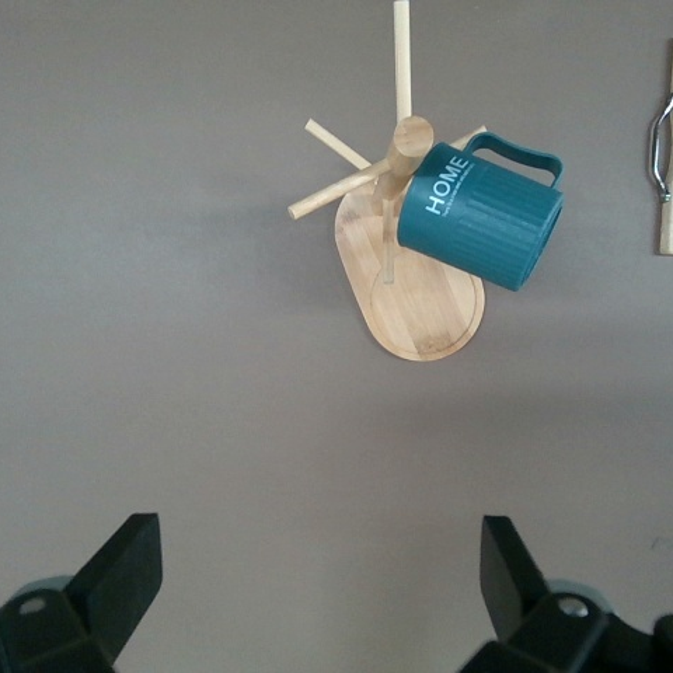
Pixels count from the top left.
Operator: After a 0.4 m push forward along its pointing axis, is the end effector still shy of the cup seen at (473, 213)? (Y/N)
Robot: N
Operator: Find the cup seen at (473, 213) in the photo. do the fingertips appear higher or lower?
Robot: lower
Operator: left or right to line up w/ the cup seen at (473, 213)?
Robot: right
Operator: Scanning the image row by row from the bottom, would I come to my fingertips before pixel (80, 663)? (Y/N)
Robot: N
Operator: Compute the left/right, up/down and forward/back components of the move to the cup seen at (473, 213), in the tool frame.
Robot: 0.090 m to the right / 0.131 m up / 0.216 m forward
